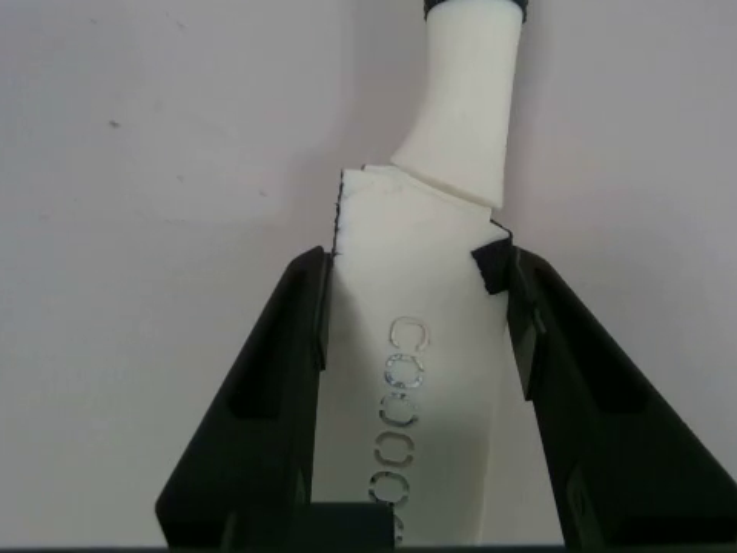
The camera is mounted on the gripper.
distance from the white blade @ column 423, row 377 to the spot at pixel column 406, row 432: 0.014 m
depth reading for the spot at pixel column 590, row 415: 0.076 m
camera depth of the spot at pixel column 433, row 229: 0.118 m
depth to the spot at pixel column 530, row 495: 0.142 m
